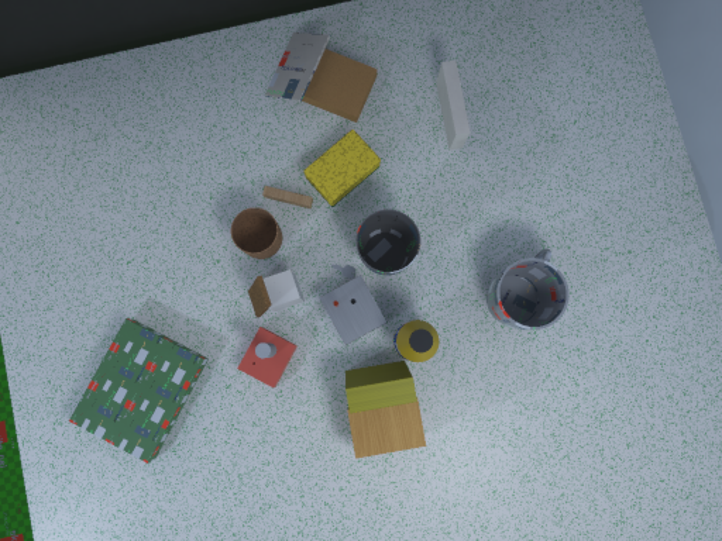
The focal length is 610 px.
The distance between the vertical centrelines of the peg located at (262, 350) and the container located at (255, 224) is 17.2cm.
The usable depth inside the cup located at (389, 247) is 10.8cm.
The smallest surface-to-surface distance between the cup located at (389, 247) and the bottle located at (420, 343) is 6.8cm.
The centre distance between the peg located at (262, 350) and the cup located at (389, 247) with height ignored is 22.6cm.
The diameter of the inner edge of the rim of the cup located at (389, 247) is 8.5cm.
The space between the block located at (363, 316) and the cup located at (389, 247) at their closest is 1.4cm.
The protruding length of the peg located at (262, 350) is 6.2cm.
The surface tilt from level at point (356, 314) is 0 deg.
